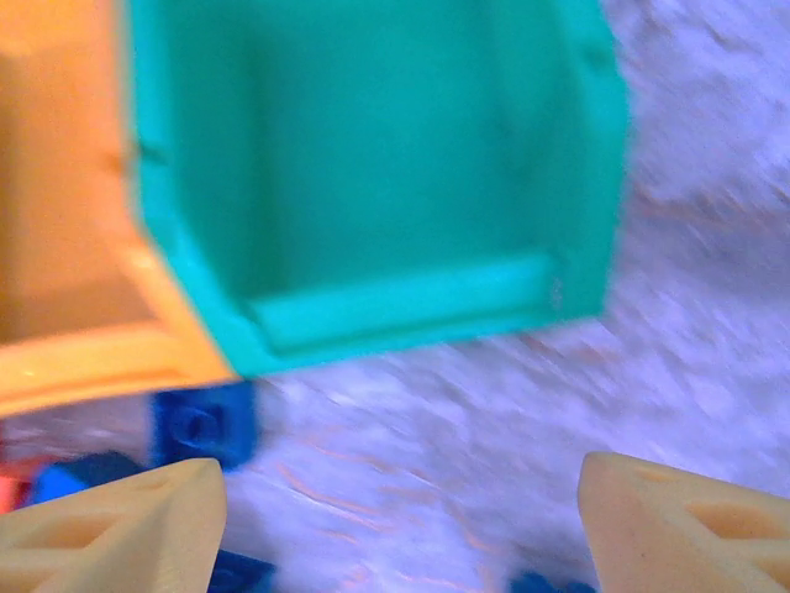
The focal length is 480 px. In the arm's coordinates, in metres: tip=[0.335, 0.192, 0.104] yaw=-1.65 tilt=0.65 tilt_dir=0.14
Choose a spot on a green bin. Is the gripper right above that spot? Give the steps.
Green bin: at (407, 315)
Spot straight below the gripper: (439, 436)
Gap right in the image ~ -0.005 m
Gap up in the image ~ 0.040 m
Image right, in the arm's axes = (cos(yaw), sin(yaw)) = (cos(-1.65), sin(-1.65)) = (-0.079, -0.997)
Image up, in the arm's axes = (-sin(yaw), cos(yaw)) = (0.997, -0.079)
Move = gap right * image right + gap up * image up = -0.005 * (-0.079, -0.997) + 0.040 * (0.997, -0.079) = (0.040, 0.002) m
Target = tip + move = (0.335, 0.192) + (0.040, 0.002) = (0.375, 0.194) m
Length of the move = sqrt(0.040**2 + 0.002**2) = 0.040 m
Lined up (within 0.02 m)? 0.040 >= 0.02, so no
